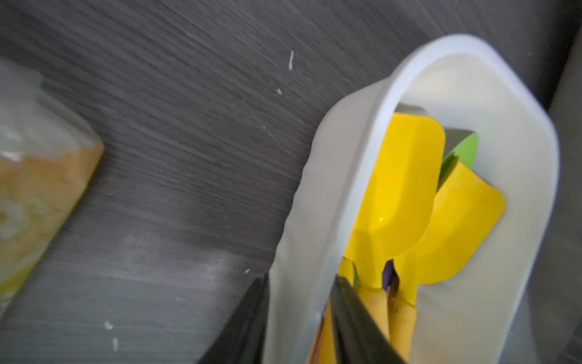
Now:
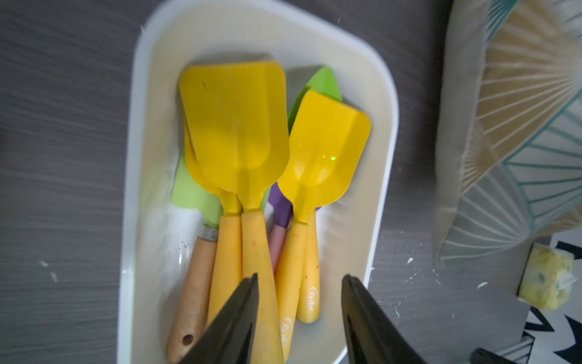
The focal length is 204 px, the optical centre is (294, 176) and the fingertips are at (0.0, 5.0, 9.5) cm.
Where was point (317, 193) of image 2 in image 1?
[420, 268]
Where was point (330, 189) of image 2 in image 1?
[439, 266]
